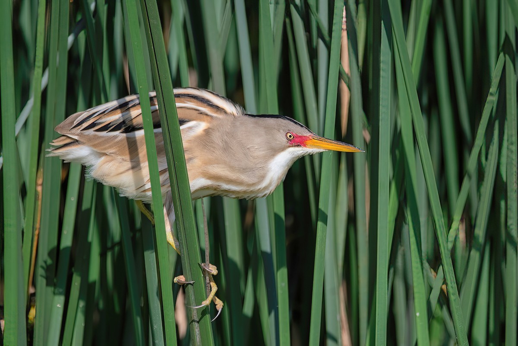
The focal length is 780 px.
camera depth of the spot at [479, 84] (millimetres): 761
distance from camera to the spot at [196, 162] (millimetres): 709
the bird depth (millimetres): 711
the spot at [384, 54] or the spot at [116, 271] nearer camera: spot at [384, 54]
